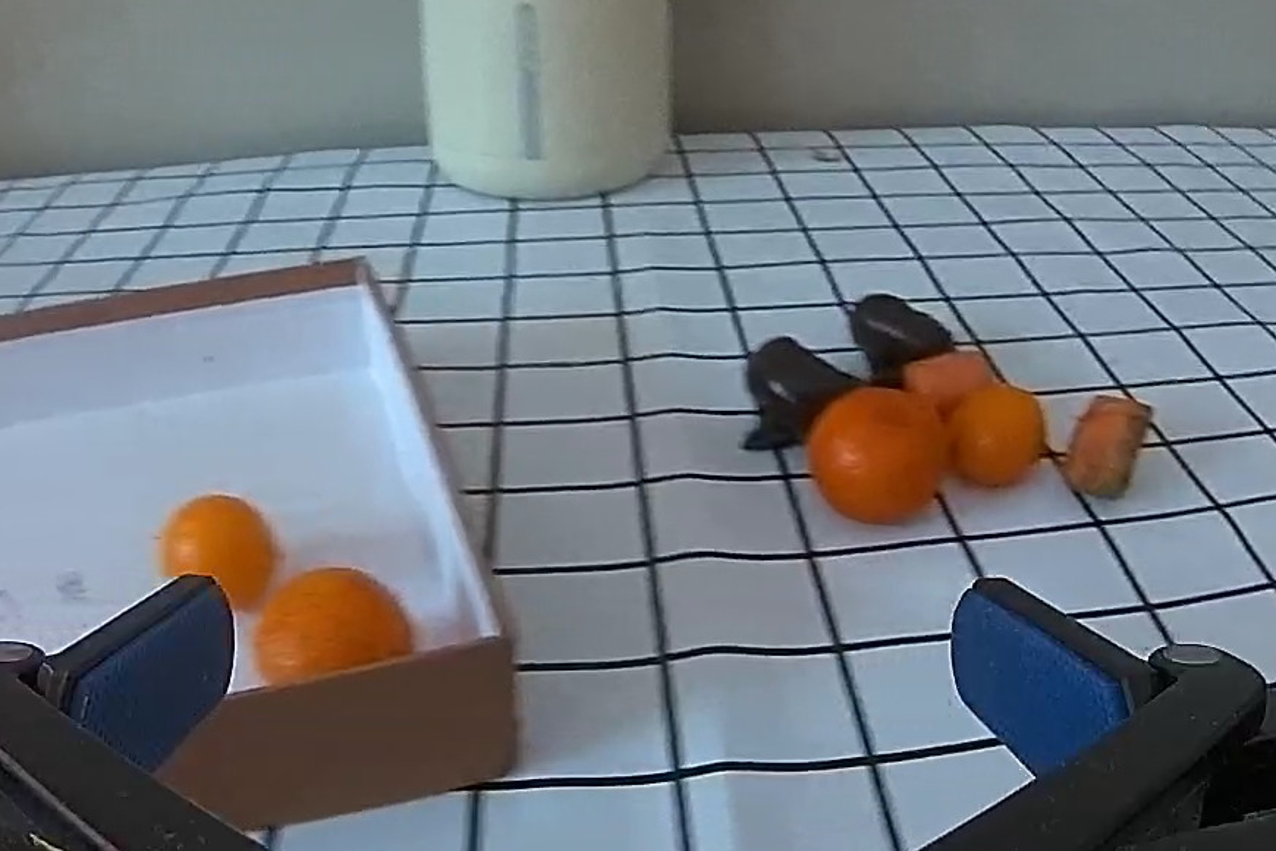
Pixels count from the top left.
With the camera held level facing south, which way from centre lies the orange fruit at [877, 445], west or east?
west
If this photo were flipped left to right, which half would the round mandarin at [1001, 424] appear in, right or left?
left
